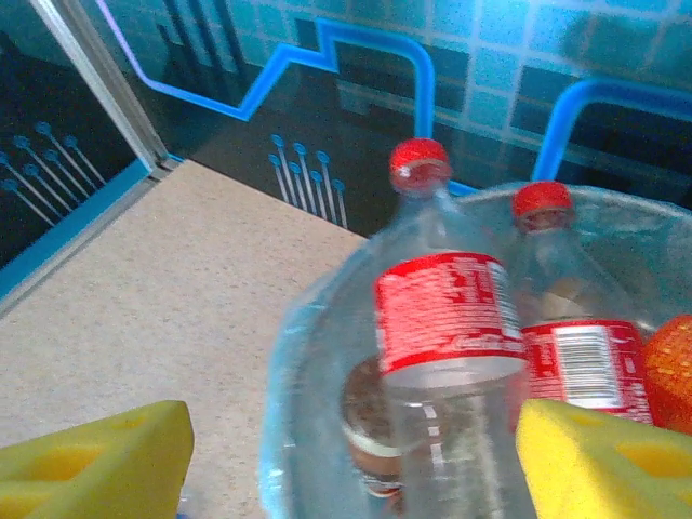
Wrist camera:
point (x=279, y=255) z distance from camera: 60.2 cm
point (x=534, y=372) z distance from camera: 18.0 cm
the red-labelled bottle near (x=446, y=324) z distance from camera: 16.9 cm
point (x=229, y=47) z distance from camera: 47.1 cm
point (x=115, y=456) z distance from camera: 6.6 cm
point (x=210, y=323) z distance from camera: 55.2 cm
